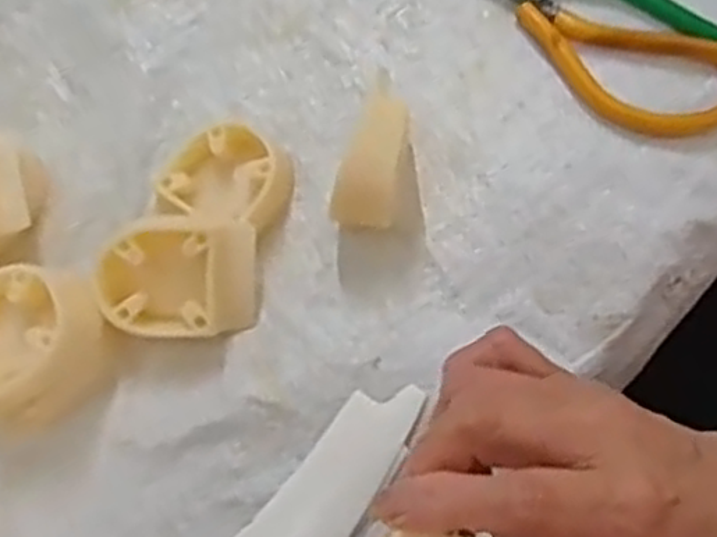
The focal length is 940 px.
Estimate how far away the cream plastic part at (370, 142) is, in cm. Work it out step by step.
Edge pixels: (384, 68), (348, 226)
Real size ≈ 6.6 cm
Apparent size = √((384 - 348)² + (226 - 68)²) = 162 px
Depth = focal length × real size / apparent size = 940 × 6.6 / 162 = 38.3 cm
